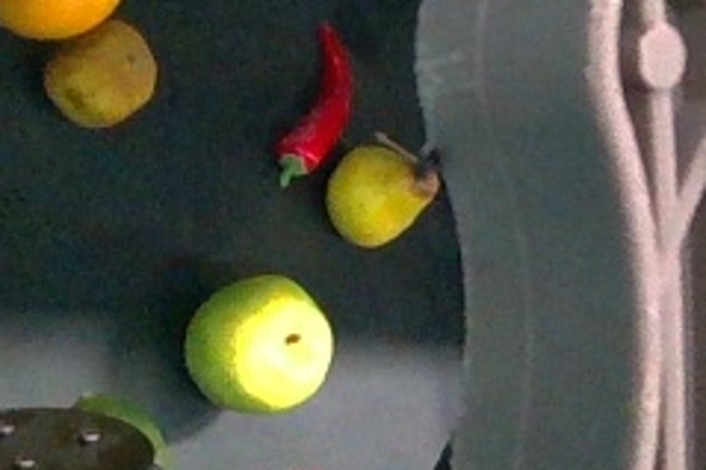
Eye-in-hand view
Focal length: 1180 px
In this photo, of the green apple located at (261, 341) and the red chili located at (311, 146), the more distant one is the red chili.
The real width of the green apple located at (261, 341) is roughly 79 mm.
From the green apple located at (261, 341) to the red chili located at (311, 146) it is 176 mm.
